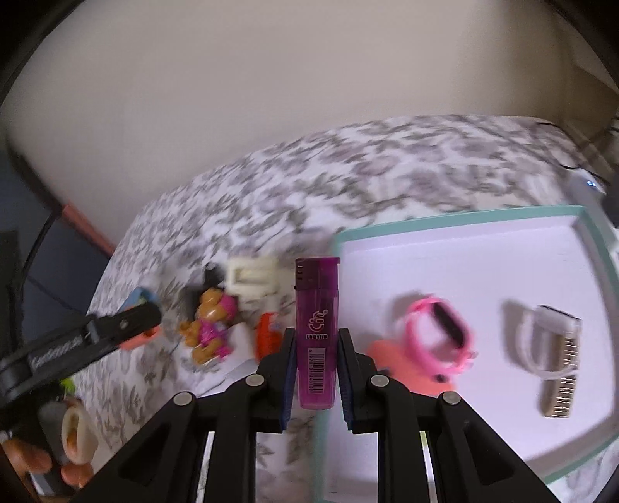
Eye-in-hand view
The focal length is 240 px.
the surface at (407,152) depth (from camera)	0.288 m
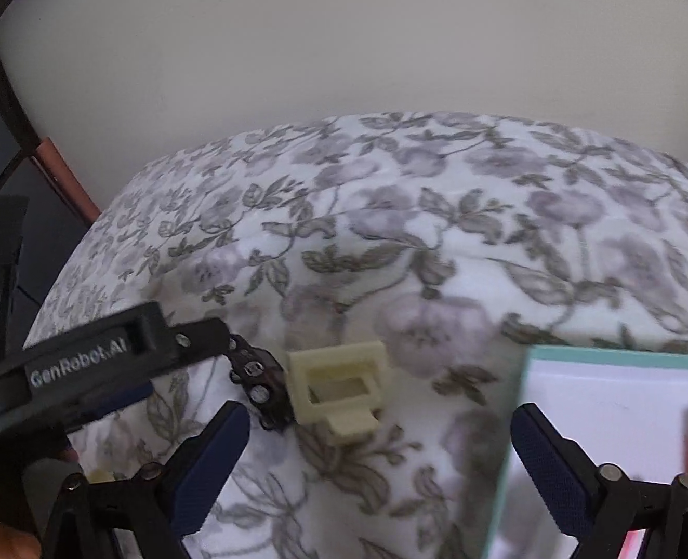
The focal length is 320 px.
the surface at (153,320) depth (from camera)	0.082 m
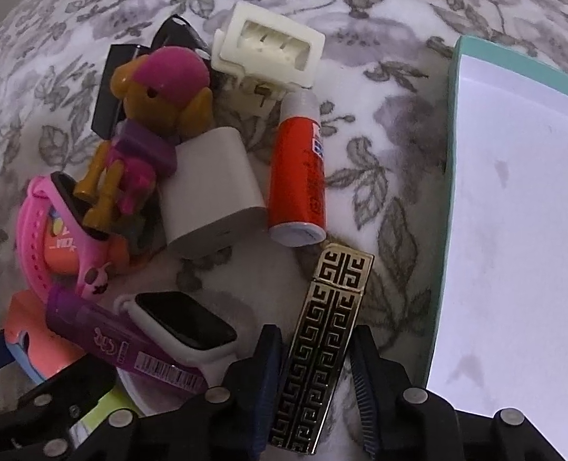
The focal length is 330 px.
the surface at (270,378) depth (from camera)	0.091 m
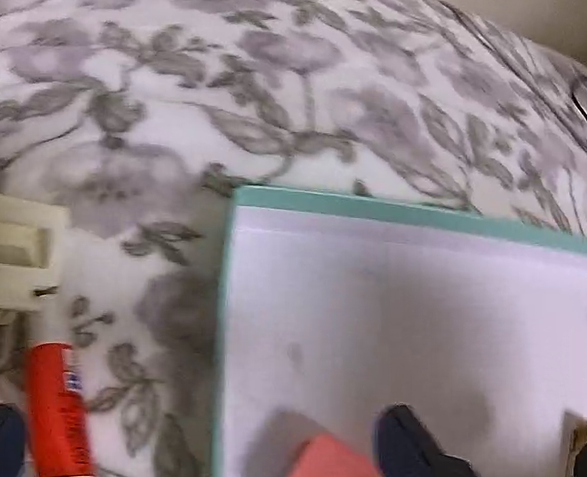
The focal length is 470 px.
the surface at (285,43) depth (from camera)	0.301 m
